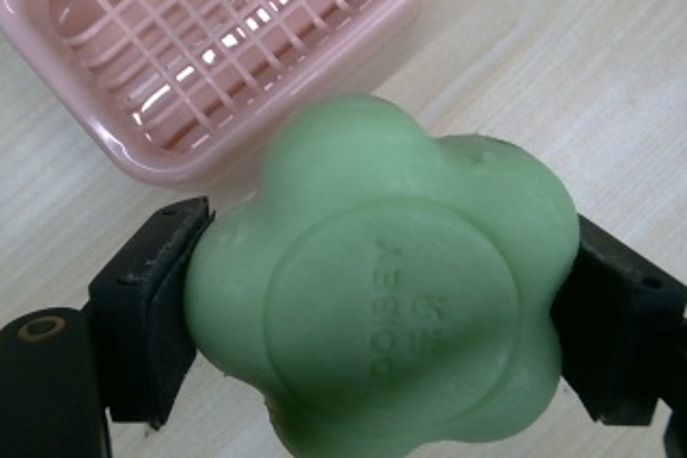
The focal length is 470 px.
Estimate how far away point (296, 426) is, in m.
0.076
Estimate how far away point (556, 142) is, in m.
0.175
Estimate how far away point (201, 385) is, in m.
0.169
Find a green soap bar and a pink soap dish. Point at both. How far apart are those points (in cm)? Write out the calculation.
Green soap bar: at (375, 278), depth ~ 6.7 cm
Pink soap dish: at (181, 37), depth ~ 15.2 cm
Difference across the image ~ 8.4 cm
Depth difference = 15.2 - 6.7 = 8.5 cm
Distance = sqrt(difference across the image**2 + depth difference**2) = sqrt(8.4**2 + 8.5**2) = 12.0 cm
